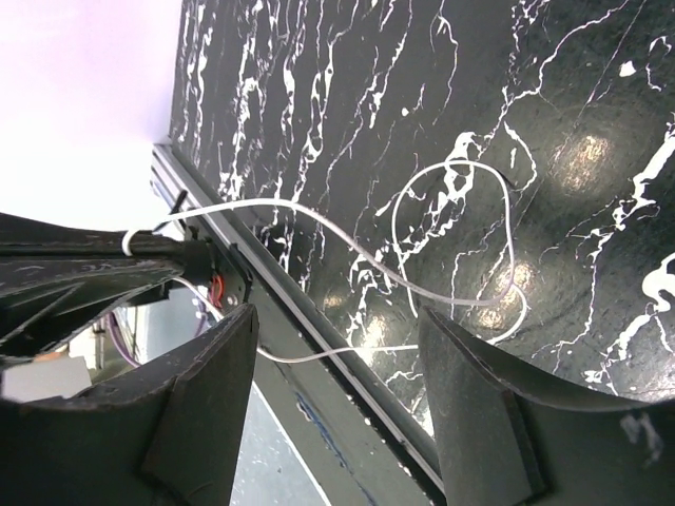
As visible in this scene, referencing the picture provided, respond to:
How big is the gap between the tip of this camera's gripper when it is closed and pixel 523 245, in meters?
0.139

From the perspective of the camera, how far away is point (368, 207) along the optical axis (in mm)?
331

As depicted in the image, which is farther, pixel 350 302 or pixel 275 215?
pixel 275 215

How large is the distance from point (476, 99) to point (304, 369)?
297mm

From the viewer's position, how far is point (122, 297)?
0.579 feet

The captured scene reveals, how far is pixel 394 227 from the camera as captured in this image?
0.311 metres

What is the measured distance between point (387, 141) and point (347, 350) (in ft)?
0.606

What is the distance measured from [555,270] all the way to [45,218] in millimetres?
797

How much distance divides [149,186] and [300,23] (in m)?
0.522

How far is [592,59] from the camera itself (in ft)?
0.657

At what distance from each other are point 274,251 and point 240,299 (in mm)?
98

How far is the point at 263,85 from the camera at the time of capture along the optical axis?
0.435 metres

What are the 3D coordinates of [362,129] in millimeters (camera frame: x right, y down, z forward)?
(16, -102, 328)

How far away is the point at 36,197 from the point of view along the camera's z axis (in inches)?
26.77

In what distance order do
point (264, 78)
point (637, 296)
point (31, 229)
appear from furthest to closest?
point (264, 78), point (637, 296), point (31, 229)

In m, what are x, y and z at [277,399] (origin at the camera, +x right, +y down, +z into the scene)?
(-0.072, 0.159, 0.464)

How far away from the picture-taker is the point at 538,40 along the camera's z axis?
0.218 meters

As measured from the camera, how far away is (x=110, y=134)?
2.257 ft

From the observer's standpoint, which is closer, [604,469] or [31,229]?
[604,469]

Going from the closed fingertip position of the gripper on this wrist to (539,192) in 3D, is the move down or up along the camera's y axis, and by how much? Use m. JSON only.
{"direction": "up", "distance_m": 0.055}

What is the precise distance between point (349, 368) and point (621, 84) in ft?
0.942

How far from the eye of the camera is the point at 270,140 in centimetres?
43.4

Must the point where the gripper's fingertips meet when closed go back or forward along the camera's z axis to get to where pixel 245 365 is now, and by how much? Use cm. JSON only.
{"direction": "back", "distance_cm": 2.4}

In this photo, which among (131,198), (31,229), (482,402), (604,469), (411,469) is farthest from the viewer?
(131,198)

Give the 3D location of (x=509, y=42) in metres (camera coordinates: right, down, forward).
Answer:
(0.095, -0.121, 0.231)

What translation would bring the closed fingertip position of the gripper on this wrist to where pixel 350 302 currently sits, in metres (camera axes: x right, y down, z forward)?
(0.010, 0.019, 0.209)

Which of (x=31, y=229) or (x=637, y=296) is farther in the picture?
(x=637, y=296)
